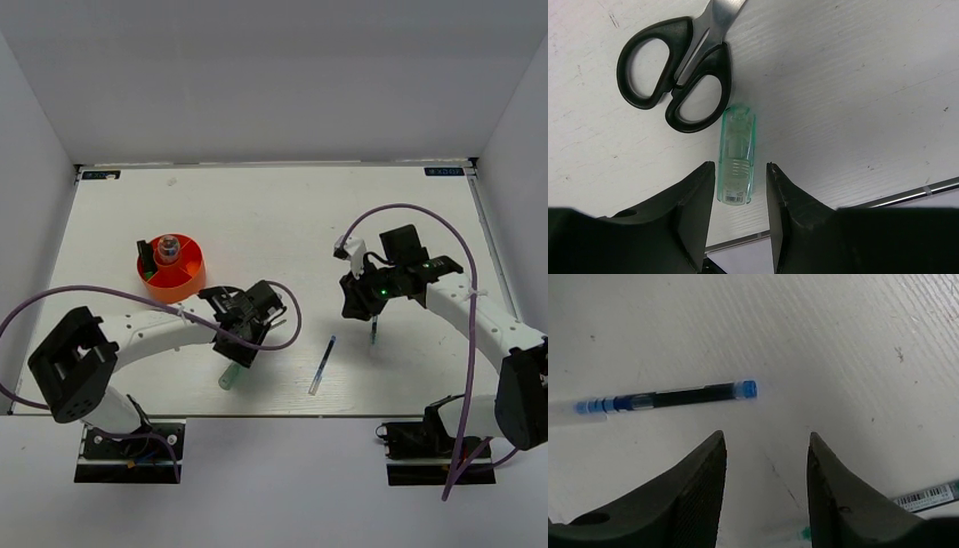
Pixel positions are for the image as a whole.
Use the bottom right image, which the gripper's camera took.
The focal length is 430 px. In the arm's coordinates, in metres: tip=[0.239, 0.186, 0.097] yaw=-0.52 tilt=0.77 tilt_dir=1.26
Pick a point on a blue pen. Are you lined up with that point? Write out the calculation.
Blue pen: at (653, 401)
Where the gripper would land, going straight down: (804, 403)
Error right in the image ≈ -0.088 m
Error up in the image ≈ -0.002 m
Image right, in the arm's axes = (cos(yaw), sin(yaw)) = (cos(-0.52), sin(-0.52)) = (0.868, -0.497)
Image up, in the arm's axes = (-sin(yaw), cos(yaw)) = (0.497, 0.868)
Move = error right × image right + error up × image up = -0.088 × (0.868, -0.497) + (-0.002) × (0.497, 0.868) = (-0.077, 0.042) m
New position = tip + move = (0.239, 0.186) + (-0.077, 0.042) = (0.162, 0.228) m
Distance to move = √((-0.077)² + 0.042²) = 0.088 m
Lined up (within 0.02 m)? 0.088 ≥ 0.02, so no
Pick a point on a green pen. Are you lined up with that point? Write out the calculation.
Green pen: at (953, 488)
Where the gripper would land, going straight down: (804, 403)
Error right in the image ≈ 0.078 m
Error up in the image ≈ -0.040 m
Image right, in the arm's axes = (cos(yaw), sin(yaw)) = (cos(-0.52), sin(-0.52)) = (0.868, -0.497)
Image up, in the arm's axes = (-sin(yaw), cos(yaw)) = (0.497, 0.868)
Move = error right × image right + error up × image up = 0.078 × (0.868, -0.497) + (-0.040) × (0.497, 0.868) = (0.048, -0.073) m
New position = tip + move = (0.239, 0.186) + (0.048, -0.073) = (0.287, 0.113) m
Distance to move = √(0.048² + (-0.073)²) = 0.087 m
Lined up (within 0.02 m)? 0.087 ≥ 0.02, so no
